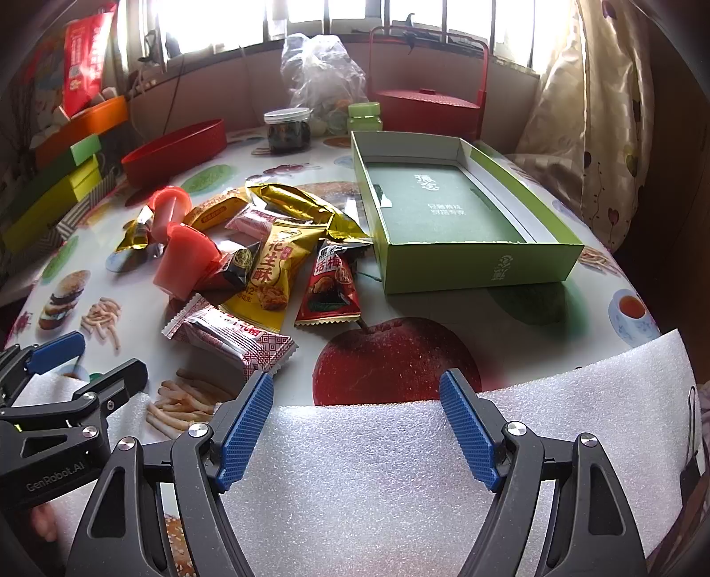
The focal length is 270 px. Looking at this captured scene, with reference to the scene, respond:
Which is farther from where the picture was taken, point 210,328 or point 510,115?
point 510,115

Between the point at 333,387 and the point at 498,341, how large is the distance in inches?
3.71

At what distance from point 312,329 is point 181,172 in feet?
1.293

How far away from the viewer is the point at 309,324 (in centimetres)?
14.6

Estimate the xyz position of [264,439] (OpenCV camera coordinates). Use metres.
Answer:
(-0.039, 0.060, 0.104)

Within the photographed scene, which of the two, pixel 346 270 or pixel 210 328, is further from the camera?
pixel 346 270

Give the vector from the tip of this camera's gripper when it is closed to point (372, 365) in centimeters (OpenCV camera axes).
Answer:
(0.8, -0.5, 0.4)

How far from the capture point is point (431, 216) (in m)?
0.216

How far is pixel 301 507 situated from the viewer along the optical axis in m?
0.084

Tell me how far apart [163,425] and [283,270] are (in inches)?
4.33

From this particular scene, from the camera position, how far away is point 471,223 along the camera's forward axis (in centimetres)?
21.2

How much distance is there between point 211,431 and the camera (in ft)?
0.224

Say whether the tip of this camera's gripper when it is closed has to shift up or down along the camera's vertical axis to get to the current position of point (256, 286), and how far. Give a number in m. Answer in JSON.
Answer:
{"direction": "up", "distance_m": 0.045}

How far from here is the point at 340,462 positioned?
9.7 centimetres

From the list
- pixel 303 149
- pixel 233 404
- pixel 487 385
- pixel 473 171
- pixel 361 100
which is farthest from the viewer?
pixel 361 100

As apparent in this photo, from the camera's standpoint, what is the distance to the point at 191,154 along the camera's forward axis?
33.5 centimetres

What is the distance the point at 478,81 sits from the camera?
0.471 m

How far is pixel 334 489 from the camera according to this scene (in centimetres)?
8.9

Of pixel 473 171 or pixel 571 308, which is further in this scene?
pixel 473 171

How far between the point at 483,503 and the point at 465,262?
12.4 cm

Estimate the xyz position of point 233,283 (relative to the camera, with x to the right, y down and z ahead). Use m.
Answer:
(-0.069, -0.011, 0.146)

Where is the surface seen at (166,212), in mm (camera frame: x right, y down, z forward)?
(-170, -80, 194)

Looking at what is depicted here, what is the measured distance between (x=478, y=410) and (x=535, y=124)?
2.611 ft

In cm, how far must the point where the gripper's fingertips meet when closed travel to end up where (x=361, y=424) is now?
2.6

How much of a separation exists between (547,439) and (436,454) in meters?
0.048

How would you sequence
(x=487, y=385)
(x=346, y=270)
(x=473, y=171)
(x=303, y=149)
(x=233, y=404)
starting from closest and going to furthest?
(x=233, y=404), (x=487, y=385), (x=346, y=270), (x=473, y=171), (x=303, y=149)

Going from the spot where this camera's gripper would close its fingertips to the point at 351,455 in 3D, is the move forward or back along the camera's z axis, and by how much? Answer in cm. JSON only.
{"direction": "back", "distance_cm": 3.0}
